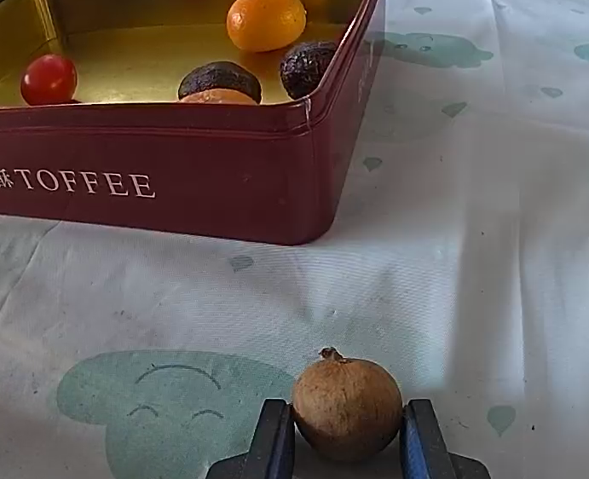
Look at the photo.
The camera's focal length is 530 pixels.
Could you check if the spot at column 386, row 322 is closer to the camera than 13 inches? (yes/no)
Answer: yes
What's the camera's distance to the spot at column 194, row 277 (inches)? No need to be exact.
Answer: 6 inches
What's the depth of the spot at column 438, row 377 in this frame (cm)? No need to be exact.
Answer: 13 centimetres
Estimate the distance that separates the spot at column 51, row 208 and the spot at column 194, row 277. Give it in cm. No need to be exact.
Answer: 7 centimetres
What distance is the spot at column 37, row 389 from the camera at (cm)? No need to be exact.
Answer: 14 centimetres
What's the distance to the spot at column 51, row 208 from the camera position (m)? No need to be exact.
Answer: 0.19 metres
